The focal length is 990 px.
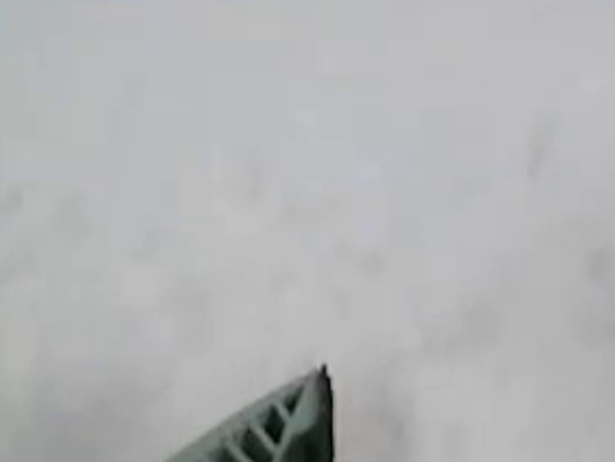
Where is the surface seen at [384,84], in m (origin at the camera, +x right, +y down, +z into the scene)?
(0.019, -0.037, 0.249)

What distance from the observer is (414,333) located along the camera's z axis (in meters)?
0.208

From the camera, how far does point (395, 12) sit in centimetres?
26.3

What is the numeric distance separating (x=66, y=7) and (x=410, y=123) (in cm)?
10.2

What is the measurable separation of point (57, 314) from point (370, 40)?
10.5 centimetres

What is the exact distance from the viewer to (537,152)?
9.14 inches

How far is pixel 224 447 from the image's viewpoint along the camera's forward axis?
11.0 cm

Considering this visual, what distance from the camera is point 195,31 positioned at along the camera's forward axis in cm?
26.5

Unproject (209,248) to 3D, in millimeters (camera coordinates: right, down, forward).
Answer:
(-22, 4, 225)

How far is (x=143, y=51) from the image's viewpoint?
0.859 ft

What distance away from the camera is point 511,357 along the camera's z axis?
20.2 centimetres

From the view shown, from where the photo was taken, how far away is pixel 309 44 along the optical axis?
0.849 feet

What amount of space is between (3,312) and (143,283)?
0.098 ft

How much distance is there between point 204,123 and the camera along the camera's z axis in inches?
9.68

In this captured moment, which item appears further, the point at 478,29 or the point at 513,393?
the point at 478,29

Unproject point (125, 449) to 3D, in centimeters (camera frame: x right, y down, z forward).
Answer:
(-3.5, 4.3, 19.9)

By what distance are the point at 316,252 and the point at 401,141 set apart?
3.7cm

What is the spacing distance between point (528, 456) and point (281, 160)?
9.1 centimetres

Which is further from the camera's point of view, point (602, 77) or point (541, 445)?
point (602, 77)

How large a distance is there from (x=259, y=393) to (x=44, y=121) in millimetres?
94
